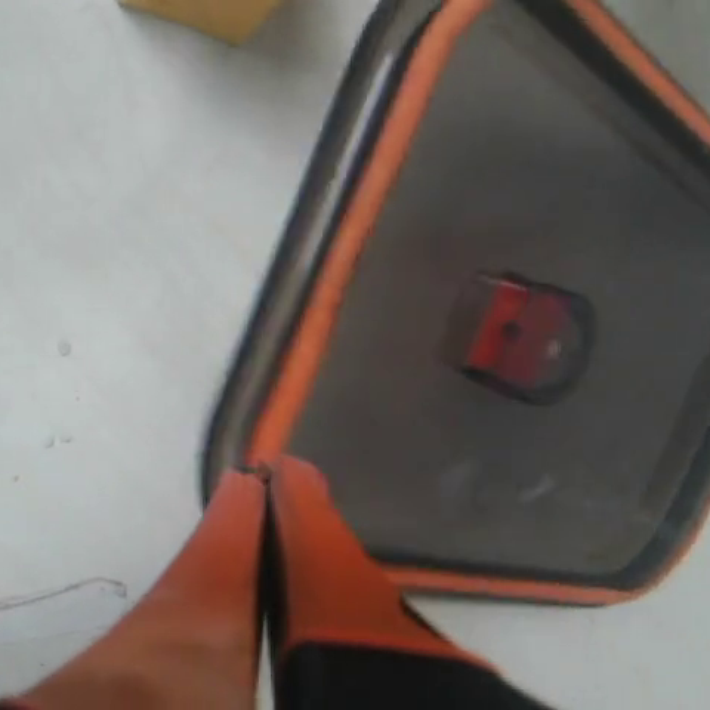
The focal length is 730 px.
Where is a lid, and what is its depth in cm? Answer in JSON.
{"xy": [392, 296], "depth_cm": 21.8}
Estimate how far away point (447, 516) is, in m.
0.258
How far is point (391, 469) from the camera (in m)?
0.241
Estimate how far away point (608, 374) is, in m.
0.267
